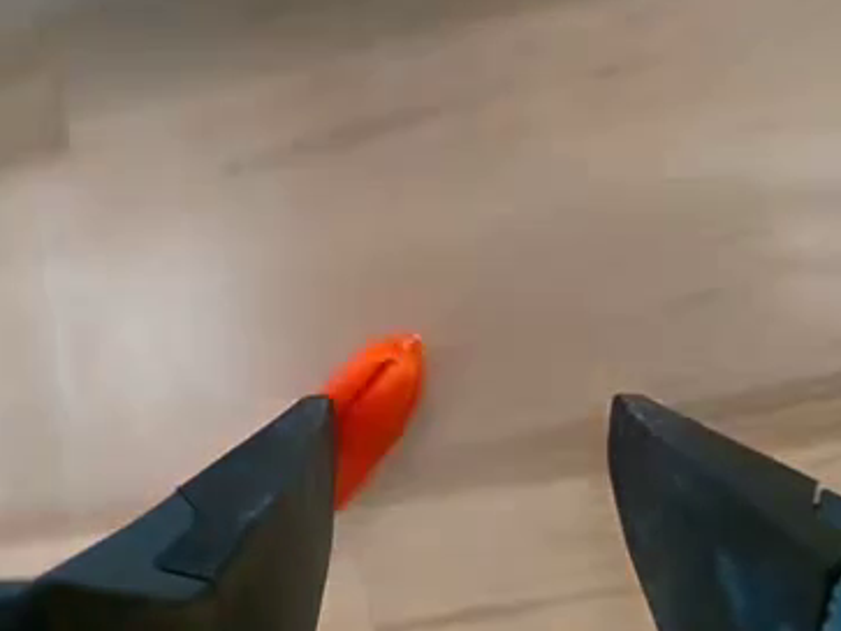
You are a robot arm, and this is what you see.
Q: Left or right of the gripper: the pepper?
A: left
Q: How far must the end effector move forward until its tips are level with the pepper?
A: 0.8 cm
